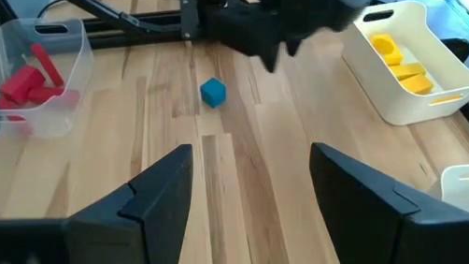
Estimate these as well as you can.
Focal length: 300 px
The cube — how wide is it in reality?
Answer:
The width of the cube is 42 millimetres.
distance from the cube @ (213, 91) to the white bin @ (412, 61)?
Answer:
The distance of the cube from the white bin is about 362 millimetres.
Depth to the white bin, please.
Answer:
The camera depth at the white bin is 536 millimetres.
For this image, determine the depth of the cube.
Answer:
In this image, the depth of the cube is roughly 474 millimetres.
